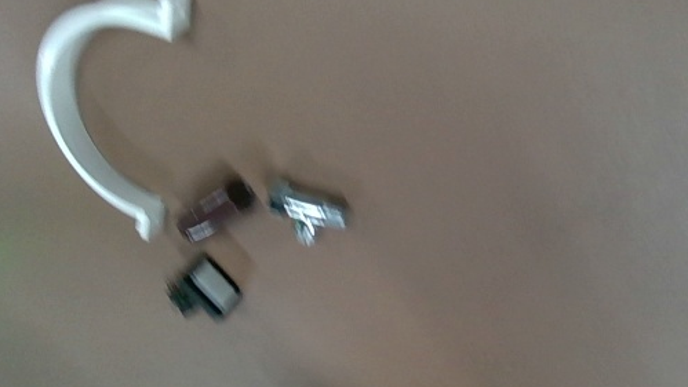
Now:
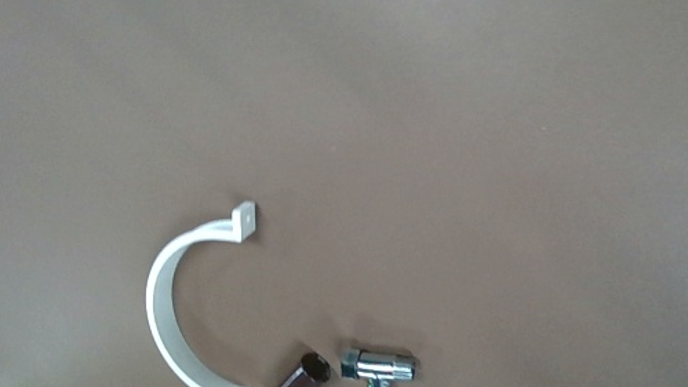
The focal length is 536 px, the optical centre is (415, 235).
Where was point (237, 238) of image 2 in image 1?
[166, 35]
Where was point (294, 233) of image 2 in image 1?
[235, 40]
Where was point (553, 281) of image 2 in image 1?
[512, 161]
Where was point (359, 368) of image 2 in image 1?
[288, 205]
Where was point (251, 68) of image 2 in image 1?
out of view
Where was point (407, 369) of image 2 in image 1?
[339, 218]
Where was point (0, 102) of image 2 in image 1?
out of view
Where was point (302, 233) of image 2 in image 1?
[245, 42]
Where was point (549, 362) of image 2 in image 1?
[484, 237]
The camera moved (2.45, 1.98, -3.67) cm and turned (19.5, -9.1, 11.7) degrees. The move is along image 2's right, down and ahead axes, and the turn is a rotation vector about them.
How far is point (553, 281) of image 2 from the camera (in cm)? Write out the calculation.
Match in image 1: (512, 161)
Lens distortion: small
Corrected for the turn = (512, 161) rotated by (-19.5, 9.1, -11.7) degrees = (605, 317)
Disparity in x = 605 - 553 = 52 px
Pixels from centre = 605 - 415 = 190 px
Depth = (focal length * move right - pixels from centre * move ahead) / disparity = (536 * 2.45 - 190 * (-3.67)) / 52 = (1313.2 - (-697.3)) / 52 = 2010.5 / 52 = 38.7 cm
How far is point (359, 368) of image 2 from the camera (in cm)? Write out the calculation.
Match in image 1: (288, 205)
Lens distortion: small
Corrected for the turn = (288, 205) rotated by (-19.5, 9.1, -11.7) degrees = (387, 408)
Disparity in y = 408 - 368 = 40 px
Pixels from centre = 408 - 235 = 173 px
Depth = (focal length * move down - pixels from centre * move ahead) / disparity = (536 * 1.98 - 173 * (-3.67)) / 40 = (1061.28 - (-634.91)) / 40 = 1696.19 / 40 = 42.4 cm
